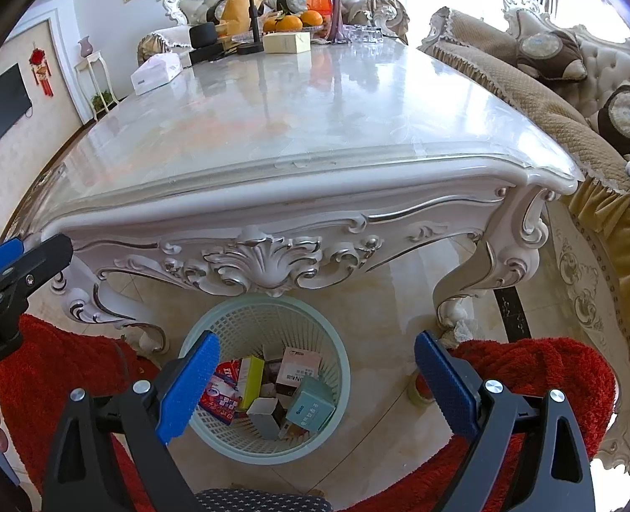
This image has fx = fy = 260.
viewer distance to the surface at (258, 423): 31.8 centimetres.
closer to camera (the surface at (280, 247) vs the surface at (266, 286)): The surface at (280, 247).
true distance the surface at (110, 260) to the surface at (198, 285): 13.9 centimetres.
the surface at (404, 437) depth value: 41.6 centimetres.
the surface at (196, 458) depth from viewpoint: 39.4 centimetres.
direct distance the surface at (404, 437)–the surface at (280, 247): 47.8 centimetres.
